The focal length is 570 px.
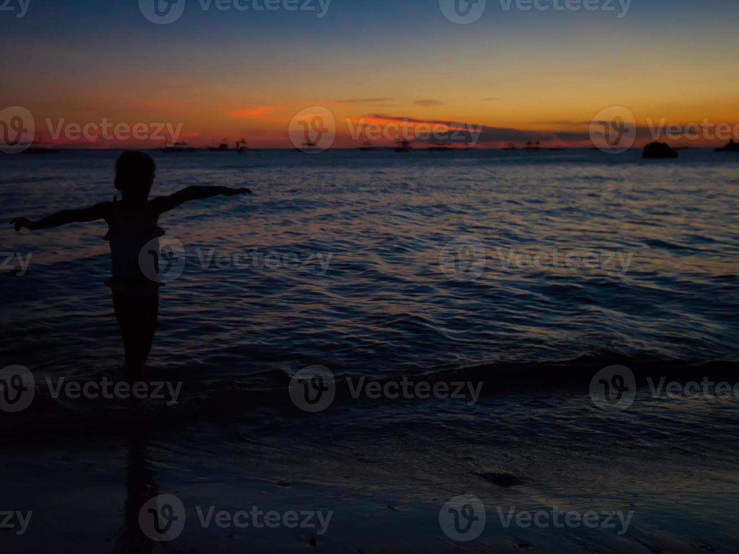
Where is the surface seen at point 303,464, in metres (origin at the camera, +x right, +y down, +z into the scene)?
(-0.55, 1.56, 4.75)

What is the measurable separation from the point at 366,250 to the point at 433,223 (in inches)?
269

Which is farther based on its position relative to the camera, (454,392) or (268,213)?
(268,213)

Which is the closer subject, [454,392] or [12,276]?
[454,392]

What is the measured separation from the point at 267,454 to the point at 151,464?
3.12ft

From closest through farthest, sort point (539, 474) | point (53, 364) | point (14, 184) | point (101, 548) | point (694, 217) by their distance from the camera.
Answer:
1. point (101, 548)
2. point (539, 474)
3. point (53, 364)
4. point (694, 217)
5. point (14, 184)

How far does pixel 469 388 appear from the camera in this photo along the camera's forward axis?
6.66 metres

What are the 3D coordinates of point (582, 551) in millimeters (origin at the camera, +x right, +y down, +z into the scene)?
(1290, 1664, 3505)

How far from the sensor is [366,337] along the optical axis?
27.4 feet

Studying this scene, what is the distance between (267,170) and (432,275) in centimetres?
6346

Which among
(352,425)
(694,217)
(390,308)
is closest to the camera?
(352,425)

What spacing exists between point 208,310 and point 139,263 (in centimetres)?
529

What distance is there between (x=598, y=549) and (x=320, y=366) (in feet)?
13.8

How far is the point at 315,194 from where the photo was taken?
36095 mm

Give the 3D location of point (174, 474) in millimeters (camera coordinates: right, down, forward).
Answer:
(-1524, 1543, 4410)

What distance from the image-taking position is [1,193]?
30.7 meters

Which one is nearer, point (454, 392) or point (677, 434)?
point (677, 434)

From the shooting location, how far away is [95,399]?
600 centimetres

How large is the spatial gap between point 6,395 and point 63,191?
32961 millimetres

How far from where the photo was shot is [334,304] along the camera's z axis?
33.2 feet

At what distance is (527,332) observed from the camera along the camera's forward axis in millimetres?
8628

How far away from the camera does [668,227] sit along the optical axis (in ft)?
67.3

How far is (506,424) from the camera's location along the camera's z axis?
567cm
